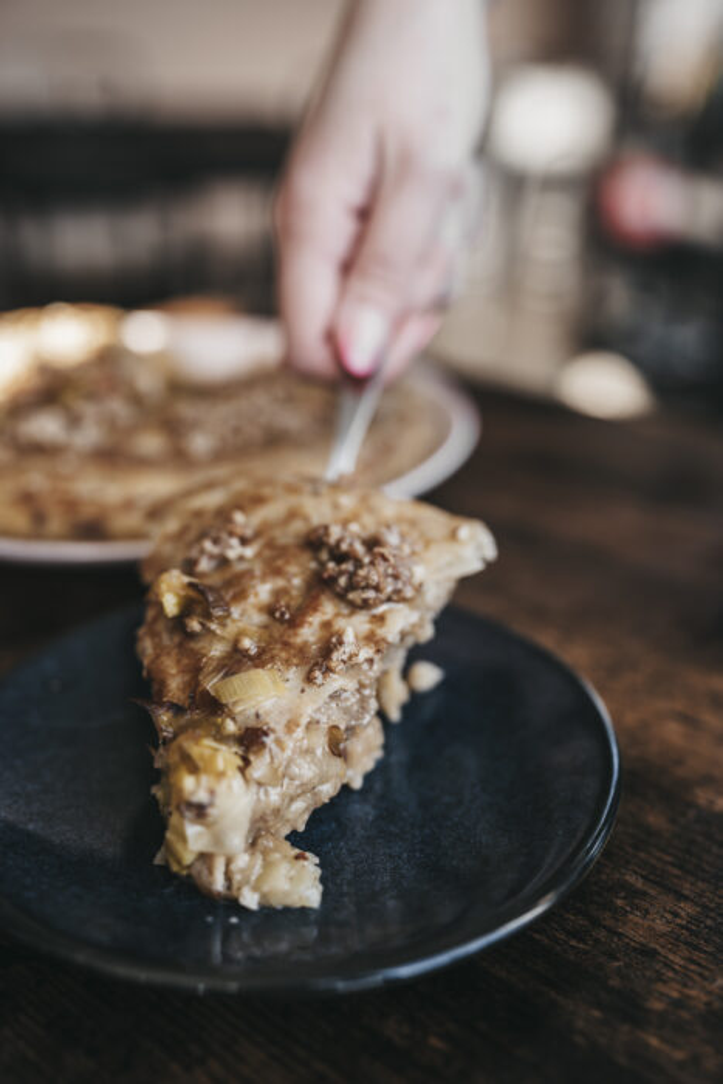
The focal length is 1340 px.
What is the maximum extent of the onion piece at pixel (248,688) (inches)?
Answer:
around 0.8 inches
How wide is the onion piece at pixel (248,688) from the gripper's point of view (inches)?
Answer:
around 0.4 inches
